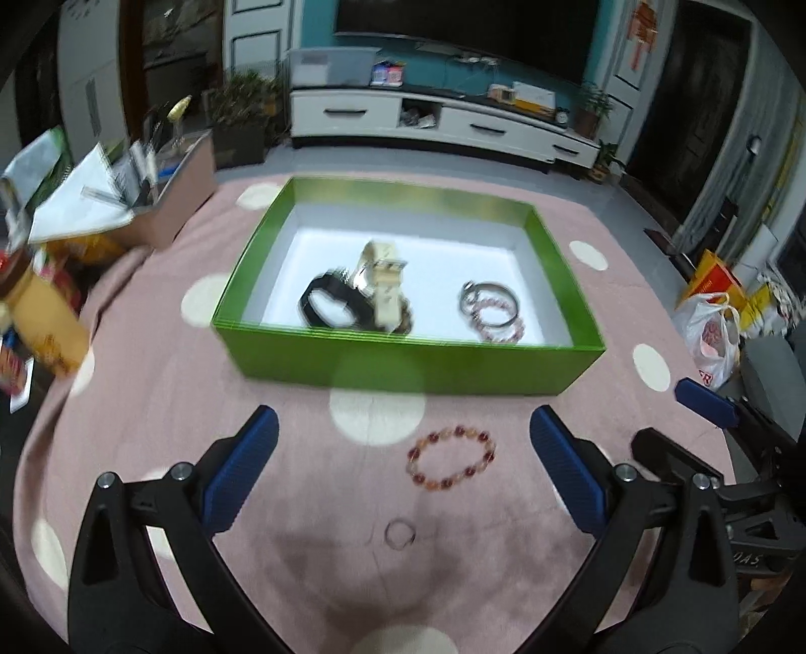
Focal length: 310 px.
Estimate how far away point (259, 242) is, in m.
0.23
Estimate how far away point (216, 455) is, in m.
0.07
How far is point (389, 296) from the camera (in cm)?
23.6
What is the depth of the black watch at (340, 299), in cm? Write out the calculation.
Real size ≈ 5.2 cm
Opposite edges: (300, 298), (370, 301)
Size in the image = √((370 − 300)² + (301 − 298)²) = 70 px
Distance from the camera = focal length × real size ÷ size in the image = 310 × 5.2 ÷ 70 = 23.0 cm
